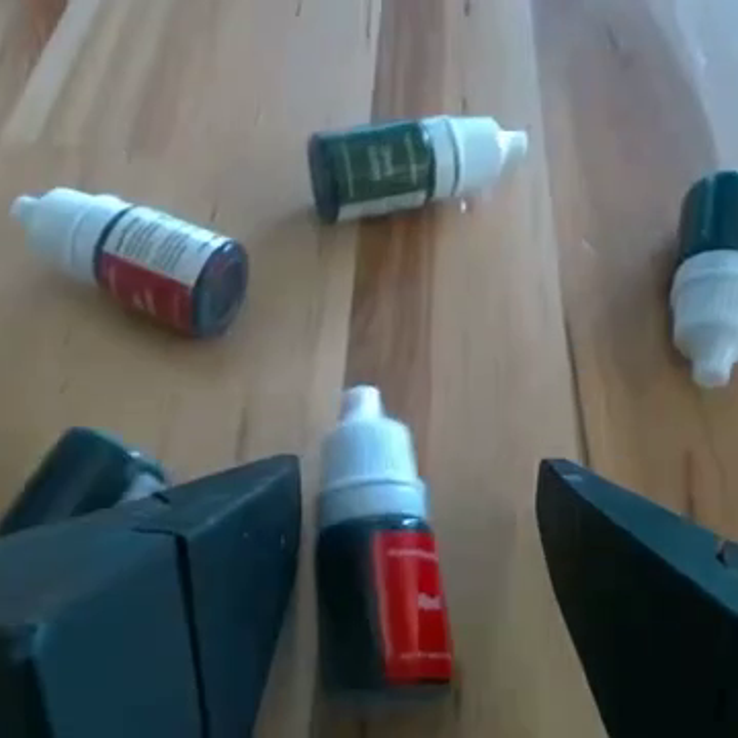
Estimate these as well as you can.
Tap the white cap @ (720, 269) on its side farthest from the red-labelled bottle @ (378, 558). Does it scoot left or right as the camera sees it? -> left
After mirroring the image left-to-right, which would appear higher, the red label @ (138, 255) or the red-labelled bottle @ (378, 558)? -> the red label
Which way, right or left in the camera view, would the white cap @ (720, 269) need to slide to close the horizontal gap with the red-labelled bottle @ (378, 558)? -> left
Seen from the wrist camera, should the robot steer its gripper left or right to retreat from the red label @ (138, 255)? -> right
Suppose the picture were reflected as in a mirror. Where would the red label @ (138, 255) sit relative to the gripper, left or right? -> right
